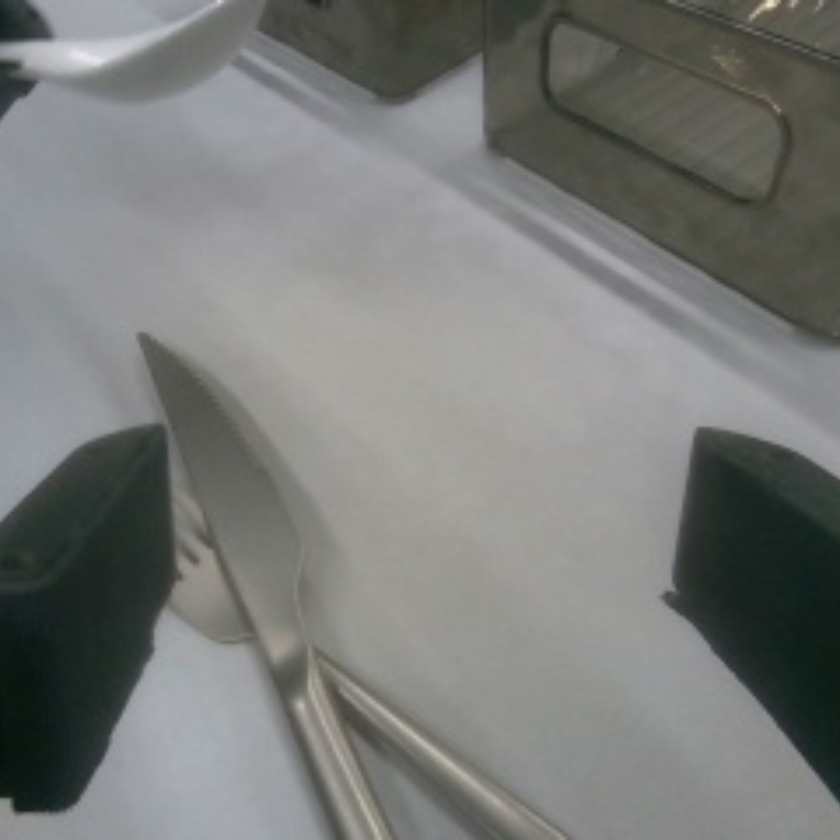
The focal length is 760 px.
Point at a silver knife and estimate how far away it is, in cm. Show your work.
Pixel: (260, 554)
Opposite edges: (239, 598), (298, 575)
Apparent span = sqrt((298 - 239)^2 + (598 - 575)^2) = 63 px
Real span ≈ 1.5 cm
Depth = focal length * real span / apparent span = 760 * 1.5 / 63 = 18.1 cm
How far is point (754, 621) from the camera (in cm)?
8.6
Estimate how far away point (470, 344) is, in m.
0.235
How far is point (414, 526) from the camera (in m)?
0.200
